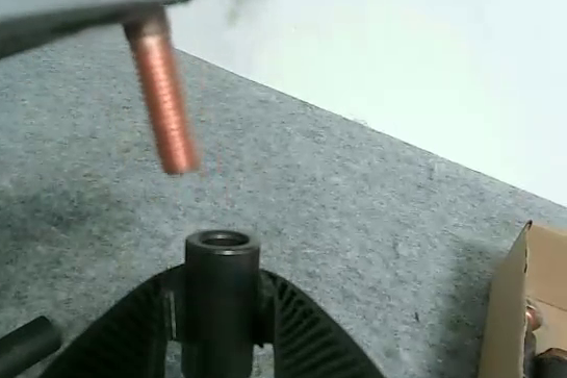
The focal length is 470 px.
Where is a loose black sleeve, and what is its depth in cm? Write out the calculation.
Position in the image: (13, 353)
Opposite edges: (6, 335), (26, 369)
Size in pixels = √((26 − 6)² + (369 − 335)²) = 39 px
Real size ≈ 1.7 cm
Distance from the camera = focal length × real size ÷ size in pixels = 470 × 1.7 ÷ 39 = 20.5 cm
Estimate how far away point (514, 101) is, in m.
0.399
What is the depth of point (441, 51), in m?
0.413
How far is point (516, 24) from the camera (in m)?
0.374
